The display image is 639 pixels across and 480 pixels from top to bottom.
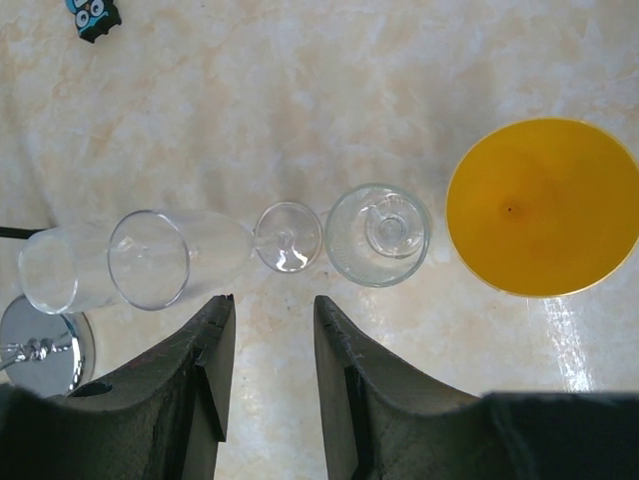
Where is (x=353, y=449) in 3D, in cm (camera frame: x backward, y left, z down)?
(-7.0, -0.5, 3.4)

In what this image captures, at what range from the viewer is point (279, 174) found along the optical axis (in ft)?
1.371

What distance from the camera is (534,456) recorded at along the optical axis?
1.26 inches

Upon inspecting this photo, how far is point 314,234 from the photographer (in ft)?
1.347

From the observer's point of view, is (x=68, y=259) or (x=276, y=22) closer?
(x=68, y=259)

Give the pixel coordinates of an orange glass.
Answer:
(546, 205)

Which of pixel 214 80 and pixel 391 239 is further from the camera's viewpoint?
pixel 214 80

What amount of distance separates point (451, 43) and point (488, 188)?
0.188 meters

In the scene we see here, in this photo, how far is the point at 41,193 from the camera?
509mm

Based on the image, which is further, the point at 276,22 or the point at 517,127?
the point at 276,22

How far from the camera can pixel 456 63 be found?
36.8 centimetres

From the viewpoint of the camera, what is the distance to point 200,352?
91mm

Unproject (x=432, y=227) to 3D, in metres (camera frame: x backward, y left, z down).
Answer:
(-0.381, -0.096, -0.011)

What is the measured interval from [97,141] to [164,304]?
347 millimetres

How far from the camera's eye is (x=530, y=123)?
0.207 metres

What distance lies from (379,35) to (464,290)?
0.233 m

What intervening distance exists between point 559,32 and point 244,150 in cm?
28.1

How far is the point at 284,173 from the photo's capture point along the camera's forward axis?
41.7 centimetres
